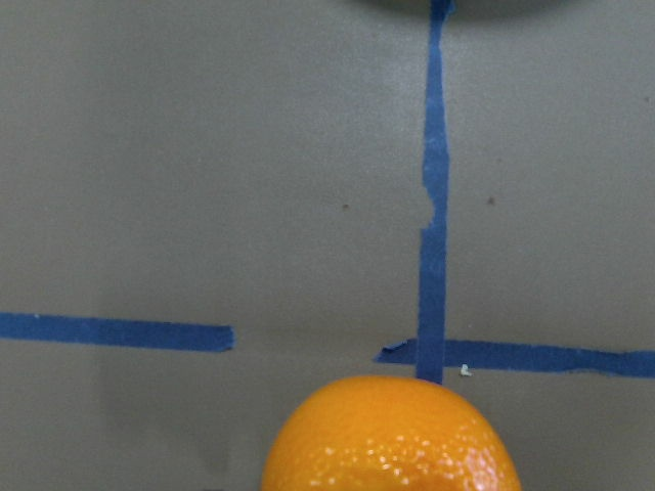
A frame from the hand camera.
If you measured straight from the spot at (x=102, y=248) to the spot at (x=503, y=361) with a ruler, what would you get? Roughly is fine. Approx. 15 centimetres.
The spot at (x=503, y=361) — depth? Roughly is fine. Approx. 17 centimetres.
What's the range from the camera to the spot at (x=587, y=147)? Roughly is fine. Approx. 18 centimetres.
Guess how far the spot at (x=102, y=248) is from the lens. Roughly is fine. Approx. 18 centimetres.
